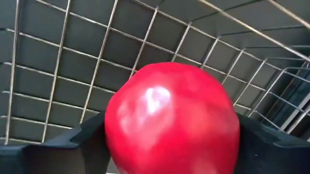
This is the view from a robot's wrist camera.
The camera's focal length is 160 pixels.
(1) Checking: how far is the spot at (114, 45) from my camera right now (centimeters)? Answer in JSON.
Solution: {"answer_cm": 13.5}
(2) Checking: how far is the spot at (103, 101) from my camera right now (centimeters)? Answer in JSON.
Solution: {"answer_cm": 16.0}
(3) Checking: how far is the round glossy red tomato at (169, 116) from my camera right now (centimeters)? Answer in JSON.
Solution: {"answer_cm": 6.1}
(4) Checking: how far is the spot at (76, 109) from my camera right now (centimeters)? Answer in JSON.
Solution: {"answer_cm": 15.9}
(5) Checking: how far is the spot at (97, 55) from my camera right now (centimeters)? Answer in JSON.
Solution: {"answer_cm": 13.7}
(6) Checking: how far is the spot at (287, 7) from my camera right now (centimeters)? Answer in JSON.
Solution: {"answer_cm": 14.4}
